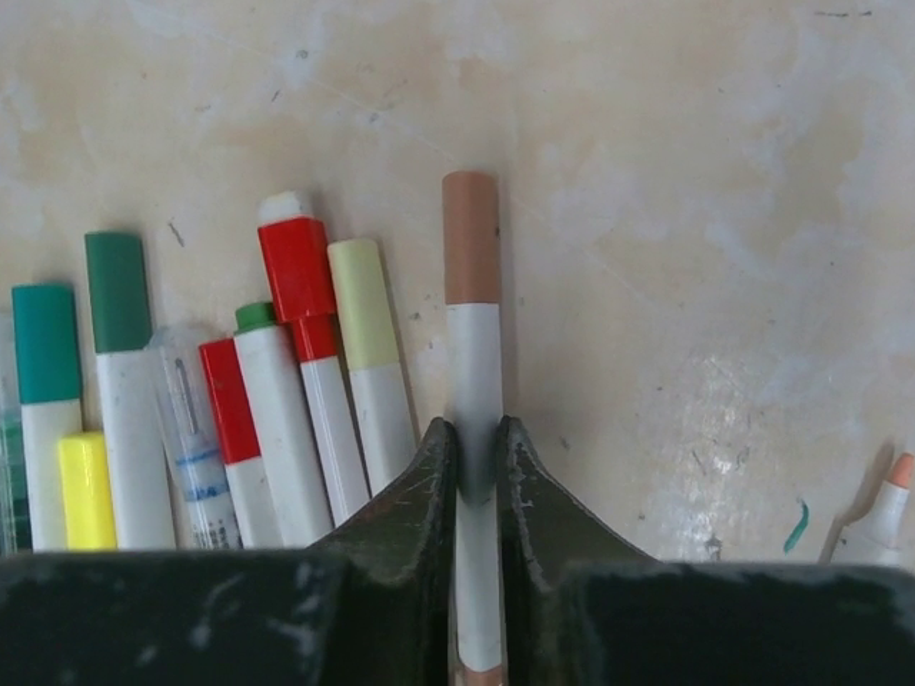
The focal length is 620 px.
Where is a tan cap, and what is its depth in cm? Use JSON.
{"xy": [471, 193], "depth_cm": 14.3}
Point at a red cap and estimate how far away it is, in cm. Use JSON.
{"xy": [223, 372], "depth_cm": 15.0}
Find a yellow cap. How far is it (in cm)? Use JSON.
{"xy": [80, 449], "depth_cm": 15.3}
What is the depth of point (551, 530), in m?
0.086
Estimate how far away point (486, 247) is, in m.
0.144
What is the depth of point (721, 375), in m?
0.147
